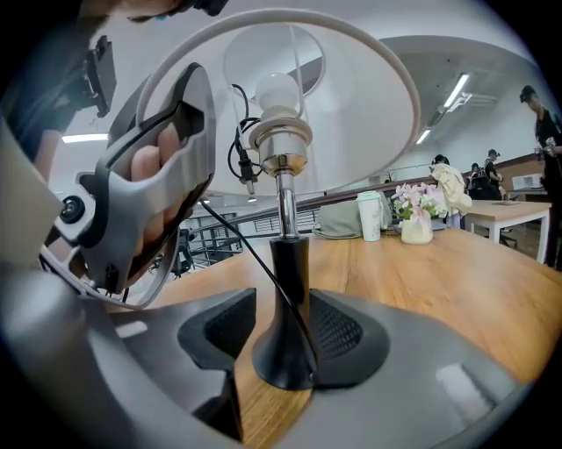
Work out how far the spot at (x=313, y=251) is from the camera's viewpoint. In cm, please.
The camera is 45.5 cm from the spot at (x=313, y=251).

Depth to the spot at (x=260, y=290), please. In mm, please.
It's roughly 257 mm from the lens.

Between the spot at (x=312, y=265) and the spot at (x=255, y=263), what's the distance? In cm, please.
Roughly 20.4 cm in a straight line.

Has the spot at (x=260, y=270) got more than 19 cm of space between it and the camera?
yes

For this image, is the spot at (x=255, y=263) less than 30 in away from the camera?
yes

